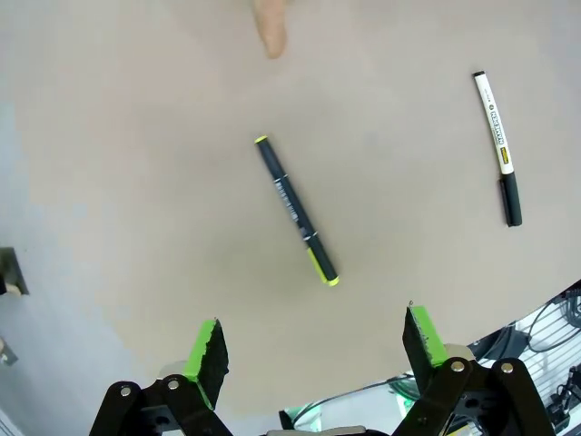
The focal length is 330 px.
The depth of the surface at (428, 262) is 27.5 cm.
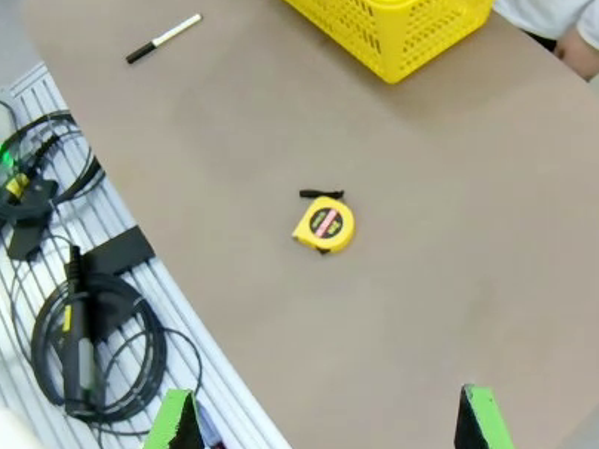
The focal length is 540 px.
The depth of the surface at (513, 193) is 59.5 cm.
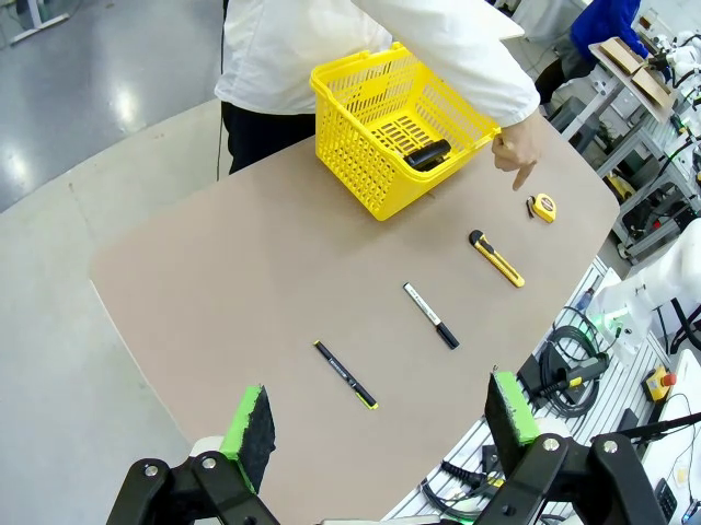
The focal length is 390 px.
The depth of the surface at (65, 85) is 165.8 cm.
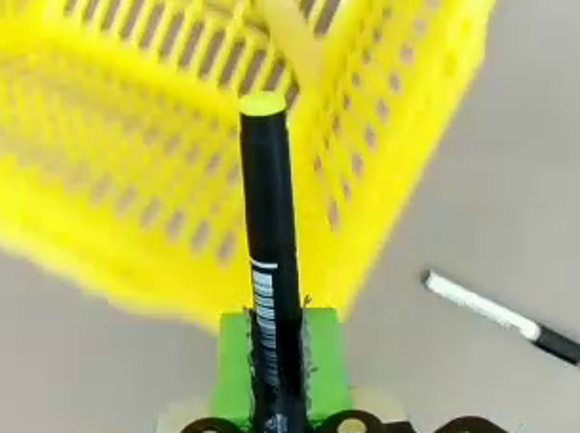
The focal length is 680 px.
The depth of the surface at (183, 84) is 42.1 cm.
